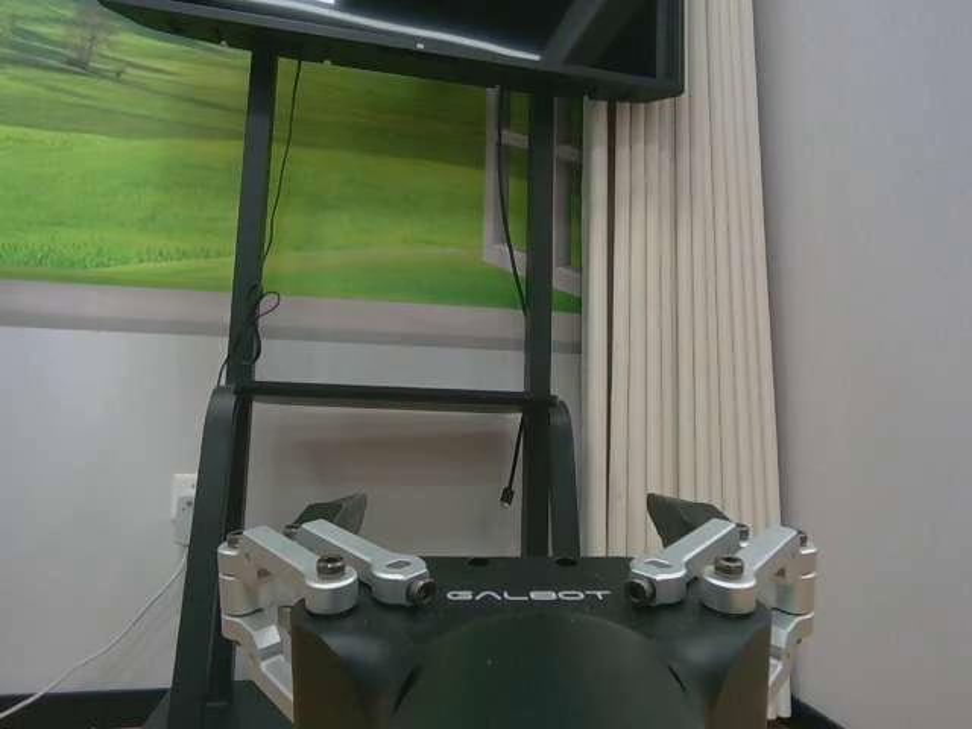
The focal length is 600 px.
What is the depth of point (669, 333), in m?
1.107
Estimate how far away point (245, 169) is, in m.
1.013
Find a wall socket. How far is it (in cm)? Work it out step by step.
Pixel: (184, 482)
Opposite edges: (180, 544), (184, 474)
Apparent span = √((184 − 180)² + (544 − 474)²) = 70 px
Actual span ≈ 12.2 cm
Distance from the camera = focal length × actual span / apparent span = 600 × 12.2 / 70 = 104.6 cm
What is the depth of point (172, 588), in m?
1.052
